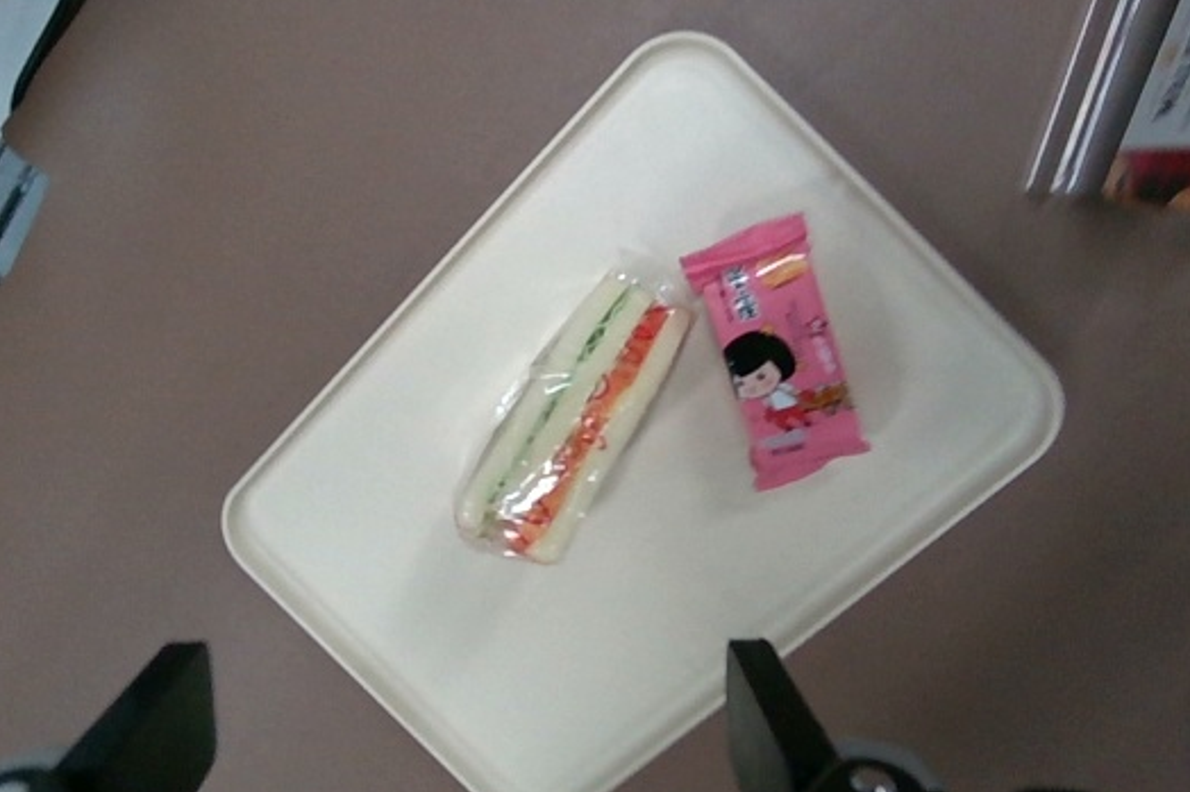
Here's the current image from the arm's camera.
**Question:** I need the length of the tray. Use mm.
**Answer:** 385 mm

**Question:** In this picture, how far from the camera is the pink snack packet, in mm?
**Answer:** 390 mm

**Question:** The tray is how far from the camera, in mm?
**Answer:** 486 mm

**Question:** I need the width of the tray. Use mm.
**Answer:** 269 mm

